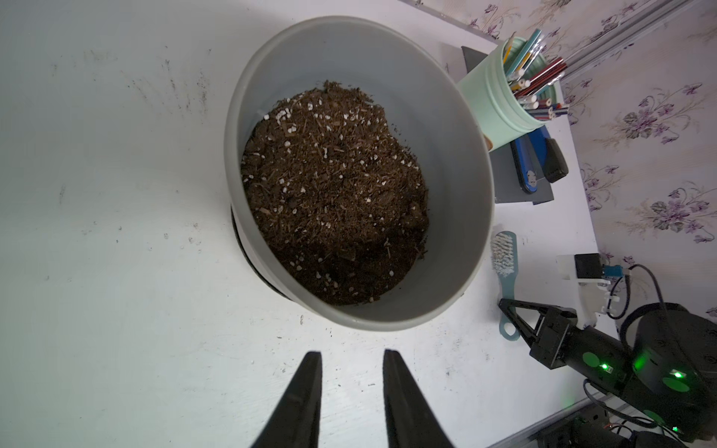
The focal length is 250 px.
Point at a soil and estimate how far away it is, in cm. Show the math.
Location: (334, 185)
Edges: (277, 103), (396, 284)
Span in the image = sqrt((396 - 277)**2 + (284 - 103)**2) = 217 px
Real span ~ 18.2 cm
Distance = focal length * real span / span in the image = 250 * 18.2 / 217 = 21.0 cm
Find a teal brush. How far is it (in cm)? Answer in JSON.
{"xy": [504, 243], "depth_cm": 43.7}
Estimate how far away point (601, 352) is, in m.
0.301
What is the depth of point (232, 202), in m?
0.126
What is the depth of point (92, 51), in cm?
25.5
